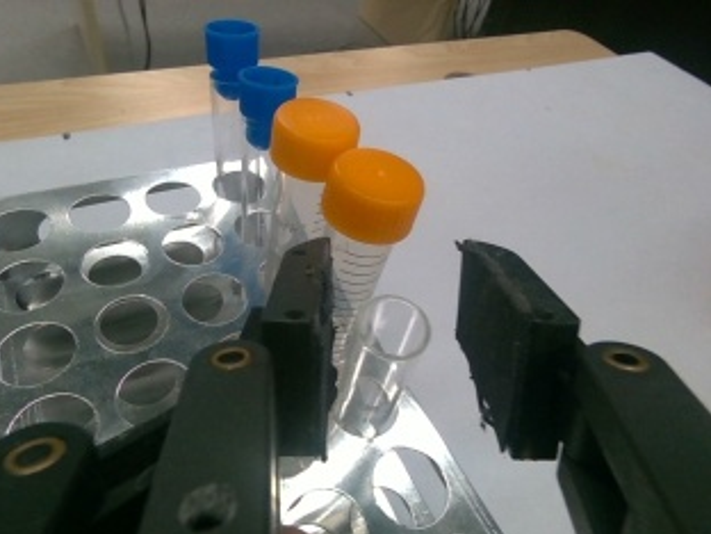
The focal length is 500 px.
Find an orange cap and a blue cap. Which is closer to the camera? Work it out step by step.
Orange cap: at (374, 183), depth ≈ 10.1 cm
Blue cap: at (267, 83), depth ≈ 13.3 cm
Depths: 10.1 < 13.3
Closer: orange cap
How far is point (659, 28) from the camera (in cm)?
112.0
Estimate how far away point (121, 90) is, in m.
0.375
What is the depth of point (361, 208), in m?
0.100
